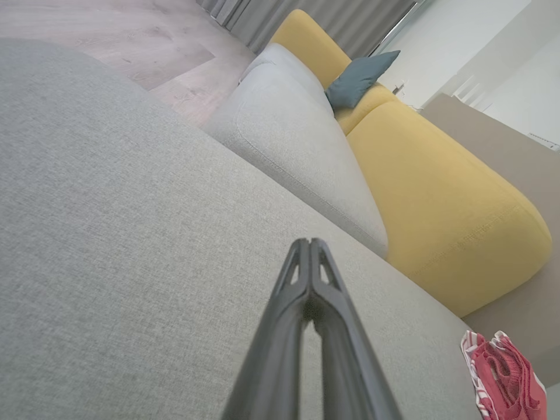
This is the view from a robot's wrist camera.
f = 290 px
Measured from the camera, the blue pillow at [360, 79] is 69.6 inches away.
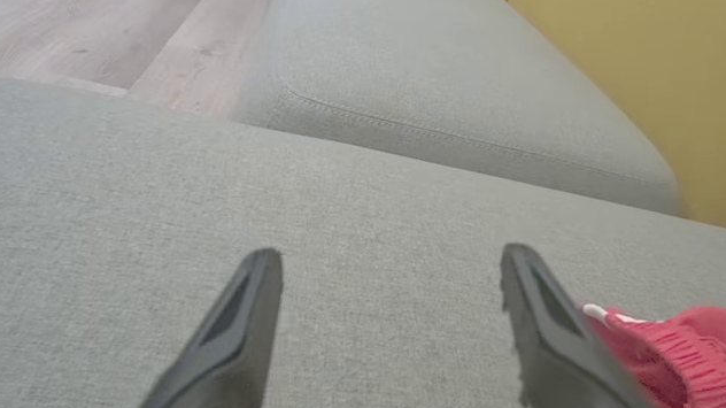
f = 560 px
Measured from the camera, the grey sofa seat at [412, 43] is 29.5 inches away.
